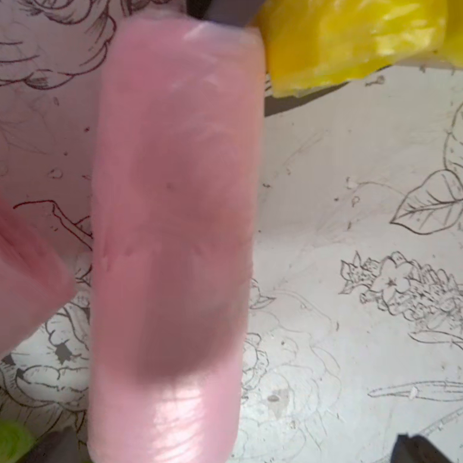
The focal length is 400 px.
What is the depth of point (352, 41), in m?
0.105
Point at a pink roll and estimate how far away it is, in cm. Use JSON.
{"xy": [183, 71], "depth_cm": 11.0}
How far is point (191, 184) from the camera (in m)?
0.115
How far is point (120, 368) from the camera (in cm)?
12.3
